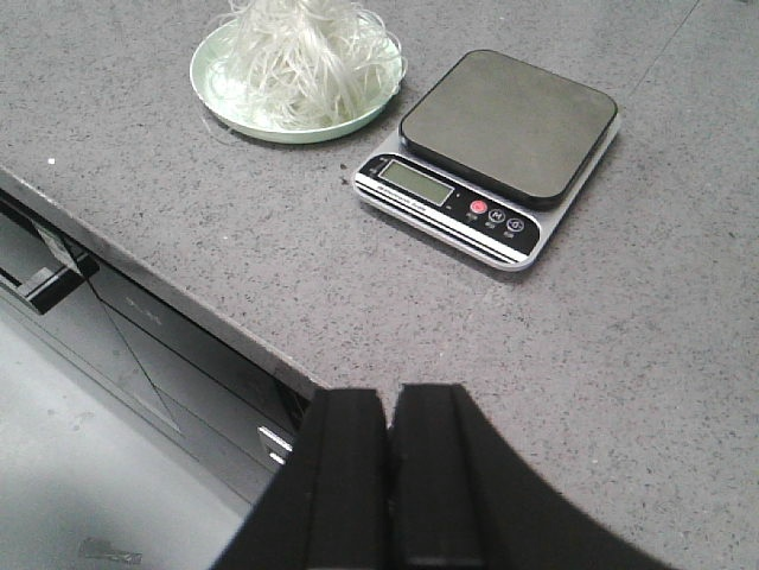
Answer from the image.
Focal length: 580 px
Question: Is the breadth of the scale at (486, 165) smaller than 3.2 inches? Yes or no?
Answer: No.

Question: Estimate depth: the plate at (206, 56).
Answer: Roughly 20.5 inches from the viewpoint.

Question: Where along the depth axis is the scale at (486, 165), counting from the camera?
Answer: The depth is 16.7 inches.

